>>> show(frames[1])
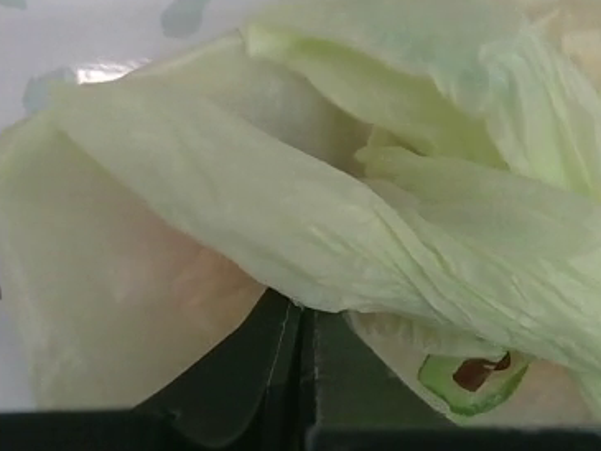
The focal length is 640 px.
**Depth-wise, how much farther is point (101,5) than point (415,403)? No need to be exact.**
133 mm

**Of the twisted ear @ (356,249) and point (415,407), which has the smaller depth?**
Point (415,407)

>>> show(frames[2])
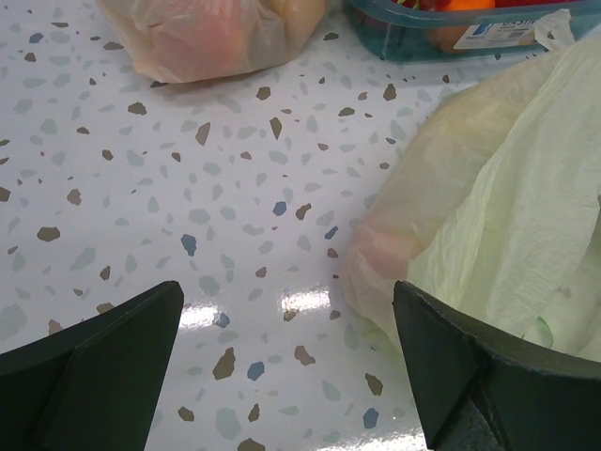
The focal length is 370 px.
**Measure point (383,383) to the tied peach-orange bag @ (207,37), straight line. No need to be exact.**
329 mm

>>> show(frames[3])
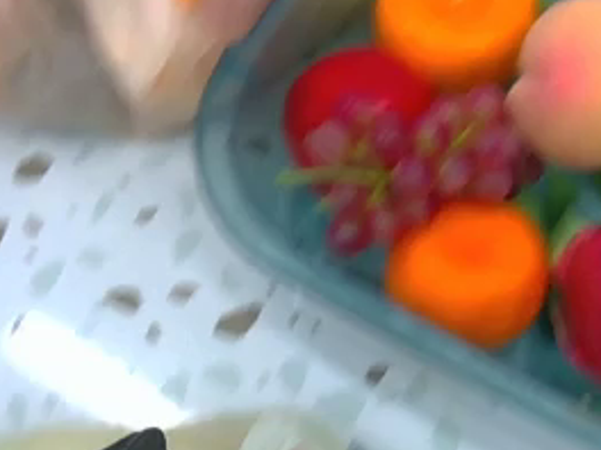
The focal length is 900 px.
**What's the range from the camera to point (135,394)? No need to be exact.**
439 mm

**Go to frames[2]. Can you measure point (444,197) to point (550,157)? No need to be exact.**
60 mm

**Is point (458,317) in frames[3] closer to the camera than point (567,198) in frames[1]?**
No

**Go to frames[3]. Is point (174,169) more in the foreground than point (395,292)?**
No

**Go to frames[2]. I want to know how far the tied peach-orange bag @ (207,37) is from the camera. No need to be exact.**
313 mm

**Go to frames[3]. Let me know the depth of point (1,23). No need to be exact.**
437 mm

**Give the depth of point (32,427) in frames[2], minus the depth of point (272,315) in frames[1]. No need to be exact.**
-50 mm

